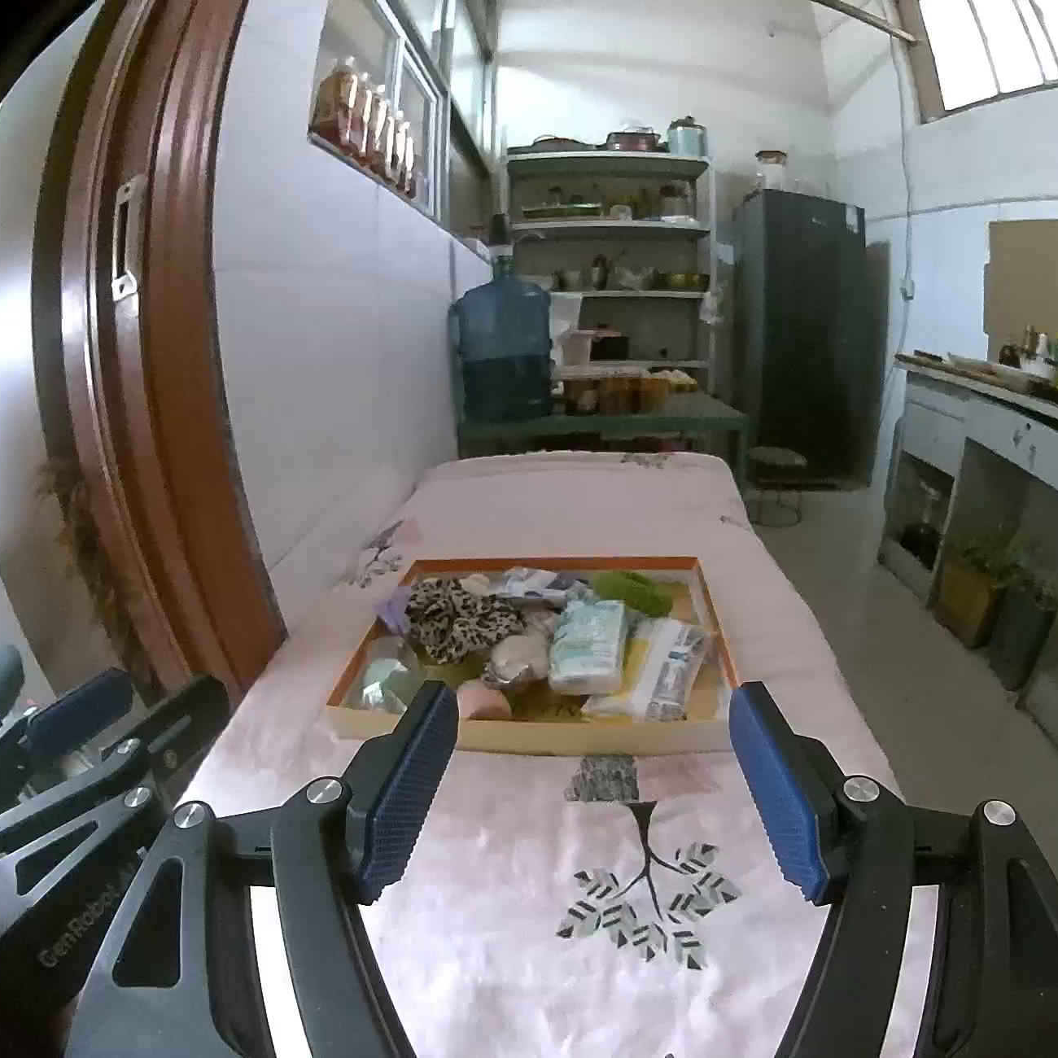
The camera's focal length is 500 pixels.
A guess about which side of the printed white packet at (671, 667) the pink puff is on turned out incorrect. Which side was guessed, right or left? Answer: right
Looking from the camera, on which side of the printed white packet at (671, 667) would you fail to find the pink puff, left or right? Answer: right
